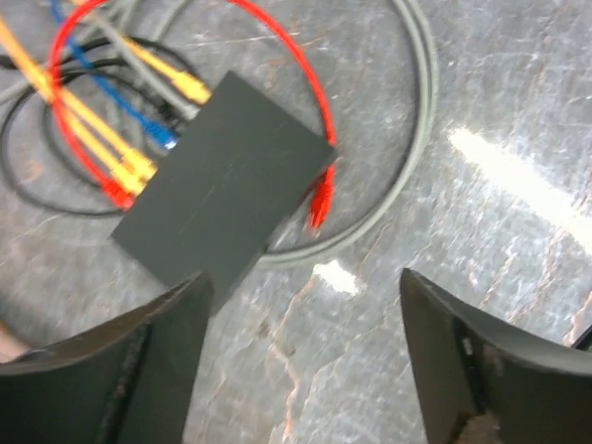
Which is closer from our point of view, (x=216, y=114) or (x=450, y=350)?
(x=450, y=350)

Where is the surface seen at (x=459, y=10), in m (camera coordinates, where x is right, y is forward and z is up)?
(0.120, 0.285, 0.155)

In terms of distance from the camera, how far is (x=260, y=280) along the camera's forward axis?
0.33 metres

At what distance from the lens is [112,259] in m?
0.35

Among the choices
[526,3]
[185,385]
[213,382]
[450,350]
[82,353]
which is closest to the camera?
[82,353]

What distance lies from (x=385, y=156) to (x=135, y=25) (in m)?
0.23

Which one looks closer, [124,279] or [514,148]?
[514,148]

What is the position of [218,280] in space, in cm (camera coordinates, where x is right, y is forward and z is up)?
(-5.8, 29.9, -4.4)

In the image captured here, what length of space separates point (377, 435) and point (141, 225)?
0.823 feet

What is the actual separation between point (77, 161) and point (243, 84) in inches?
6.76

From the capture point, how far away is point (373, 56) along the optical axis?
298mm

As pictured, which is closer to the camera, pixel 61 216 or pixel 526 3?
pixel 526 3

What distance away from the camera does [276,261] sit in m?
0.32

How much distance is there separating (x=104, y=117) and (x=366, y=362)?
0.30 meters

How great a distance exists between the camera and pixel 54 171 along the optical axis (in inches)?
14.09

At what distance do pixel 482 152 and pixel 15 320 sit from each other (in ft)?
1.43

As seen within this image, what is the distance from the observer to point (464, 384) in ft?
0.28

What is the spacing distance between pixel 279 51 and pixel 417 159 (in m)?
0.14

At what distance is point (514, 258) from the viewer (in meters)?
0.28

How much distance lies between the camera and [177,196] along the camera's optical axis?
30.1cm

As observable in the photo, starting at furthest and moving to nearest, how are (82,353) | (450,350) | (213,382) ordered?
(213,382)
(450,350)
(82,353)

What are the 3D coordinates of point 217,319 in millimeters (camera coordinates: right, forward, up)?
(-66, 334, -83)

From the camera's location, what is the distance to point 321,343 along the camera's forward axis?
31.8 centimetres
